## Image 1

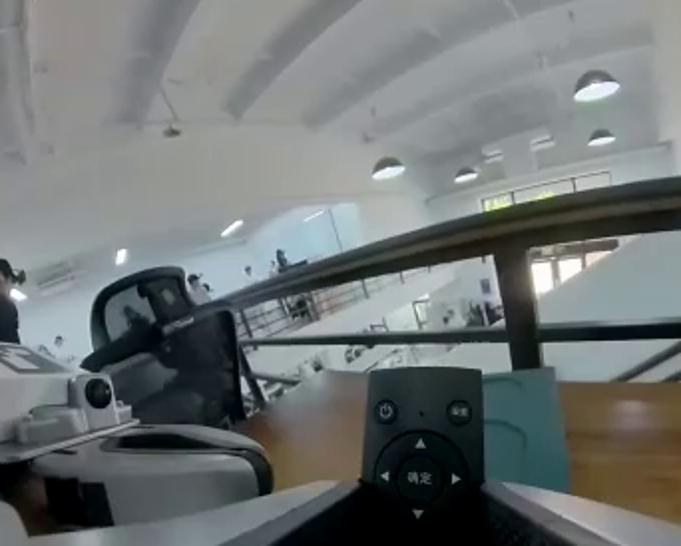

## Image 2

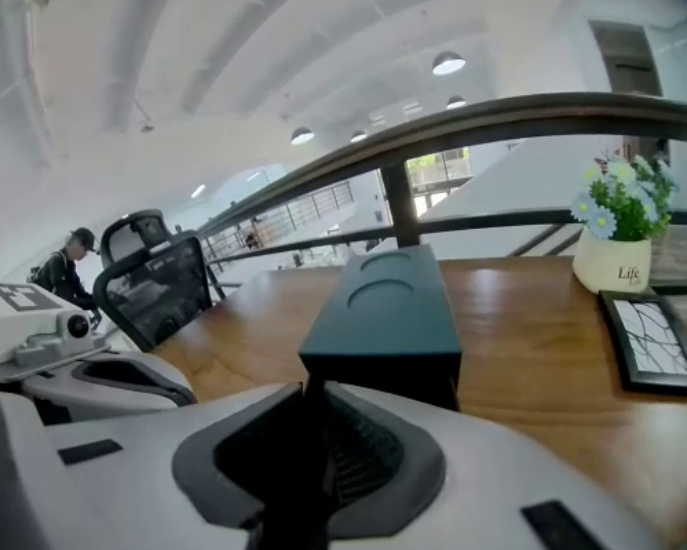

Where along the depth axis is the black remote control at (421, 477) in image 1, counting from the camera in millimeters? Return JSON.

{"estimate_mm": 83}

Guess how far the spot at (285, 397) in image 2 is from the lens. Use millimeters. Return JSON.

{"estimate_mm": 86}

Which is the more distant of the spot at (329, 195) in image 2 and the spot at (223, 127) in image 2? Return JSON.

{"estimate": "spot at (329, 195) in image 2"}

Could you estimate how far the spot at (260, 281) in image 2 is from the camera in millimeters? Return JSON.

{"estimate_mm": 656}

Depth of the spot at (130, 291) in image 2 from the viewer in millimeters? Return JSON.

{"estimate_mm": 501}

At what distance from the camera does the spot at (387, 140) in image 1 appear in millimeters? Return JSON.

{"estimate_mm": 5614}

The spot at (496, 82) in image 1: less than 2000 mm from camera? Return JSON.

{"estimate": false}

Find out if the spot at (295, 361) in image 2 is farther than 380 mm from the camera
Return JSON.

{"estimate": false}

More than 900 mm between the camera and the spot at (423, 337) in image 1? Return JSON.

{"estimate": false}

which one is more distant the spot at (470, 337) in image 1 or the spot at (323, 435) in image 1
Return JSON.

{"estimate": "spot at (470, 337) in image 1"}

